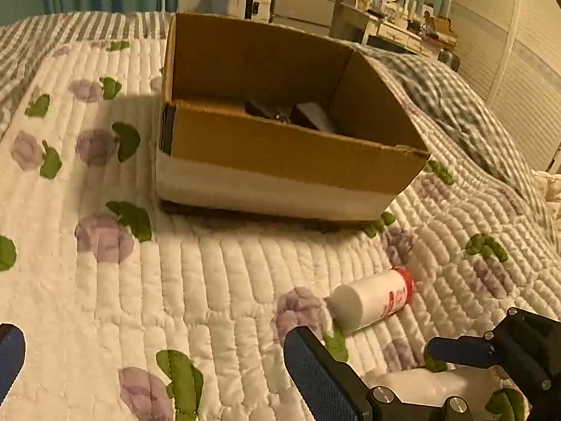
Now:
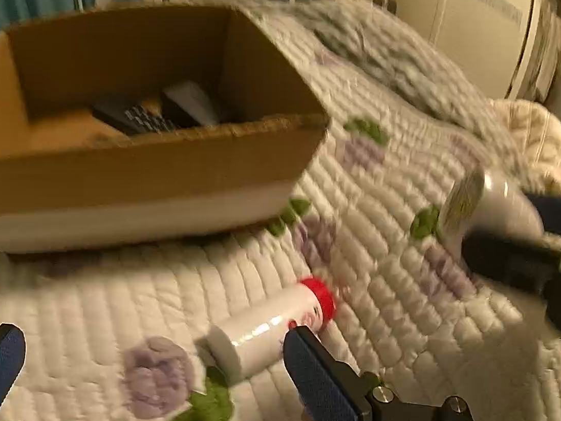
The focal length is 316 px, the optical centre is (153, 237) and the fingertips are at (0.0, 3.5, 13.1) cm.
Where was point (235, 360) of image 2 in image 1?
[357, 313]
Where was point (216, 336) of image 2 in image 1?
[341, 294]
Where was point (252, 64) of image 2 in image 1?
[367, 100]
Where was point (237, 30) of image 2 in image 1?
[357, 70]
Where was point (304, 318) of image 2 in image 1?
[397, 293]
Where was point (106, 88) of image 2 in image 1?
[250, 89]
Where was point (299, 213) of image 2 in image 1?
[386, 224]
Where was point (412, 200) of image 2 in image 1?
[469, 227]
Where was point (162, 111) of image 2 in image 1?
[293, 120]
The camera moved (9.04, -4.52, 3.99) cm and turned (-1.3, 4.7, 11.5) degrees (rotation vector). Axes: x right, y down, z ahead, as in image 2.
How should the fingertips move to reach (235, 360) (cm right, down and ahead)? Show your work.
Match in image 1: (357, 313)
Lens distortion: too large to triangulate
Depth by eye ≈ 15.2 cm
Right of the camera ≈ 4.3 cm
Down from the camera ≈ 6.4 cm
Offset = (right, down, depth) − fingertips = (4.3, 6.4, 15.2) − (0.0, 3.5, 13.1) = (4.3, 2.9, 2.1) cm
Between the fingers? no
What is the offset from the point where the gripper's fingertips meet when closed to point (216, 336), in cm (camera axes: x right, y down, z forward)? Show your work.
Match in image 1: (341, 294)
Lens distortion: too large to triangulate
Depth by eye ≈ 16.3 cm
Right of the camera ≈ 3.4 cm
Down from the camera ≈ 5.3 cm
Offset = (right, down, depth) − fingertips = (3.4, 5.3, 16.3) − (0.0, 3.5, 13.1) = (3.4, 1.8, 3.2) cm
Between the fingers? no
